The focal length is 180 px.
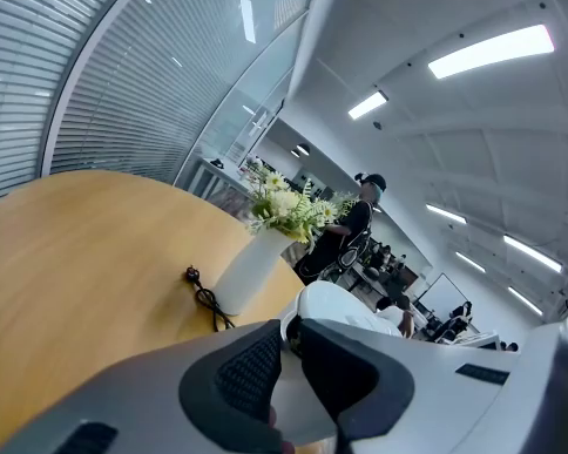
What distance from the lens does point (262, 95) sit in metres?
1.771

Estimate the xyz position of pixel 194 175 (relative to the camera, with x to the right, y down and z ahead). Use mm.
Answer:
(-870, -507, 1599)

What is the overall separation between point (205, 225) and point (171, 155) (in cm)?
77.8

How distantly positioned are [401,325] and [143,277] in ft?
6.389

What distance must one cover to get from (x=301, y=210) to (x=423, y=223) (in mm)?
6137

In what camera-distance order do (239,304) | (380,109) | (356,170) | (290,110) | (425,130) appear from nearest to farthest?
(239,304) → (425,130) → (380,109) → (290,110) → (356,170)

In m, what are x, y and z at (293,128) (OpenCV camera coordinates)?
(0.225, -2.314, 3.873)

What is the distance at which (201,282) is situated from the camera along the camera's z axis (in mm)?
396

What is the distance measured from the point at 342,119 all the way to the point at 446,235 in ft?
16.411

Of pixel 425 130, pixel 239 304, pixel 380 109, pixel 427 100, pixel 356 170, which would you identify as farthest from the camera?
pixel 356 170

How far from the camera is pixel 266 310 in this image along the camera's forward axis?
1.536ft

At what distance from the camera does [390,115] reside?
9.815 ft

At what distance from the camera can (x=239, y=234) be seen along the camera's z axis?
2.540ft

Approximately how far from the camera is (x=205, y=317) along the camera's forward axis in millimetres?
324

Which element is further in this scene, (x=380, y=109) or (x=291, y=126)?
(x=291, y=126)

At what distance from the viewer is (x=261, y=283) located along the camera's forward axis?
363mm

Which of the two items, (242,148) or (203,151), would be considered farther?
(242,148)

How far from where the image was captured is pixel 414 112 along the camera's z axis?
2467 millimetres

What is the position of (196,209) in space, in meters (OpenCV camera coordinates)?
(-0.363, -0.075, 0.697)

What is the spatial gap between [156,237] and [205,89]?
97.0 centimetres

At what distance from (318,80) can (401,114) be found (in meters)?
1.874

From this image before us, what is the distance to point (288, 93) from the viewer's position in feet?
8.957

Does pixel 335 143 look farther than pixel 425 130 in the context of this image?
Yes
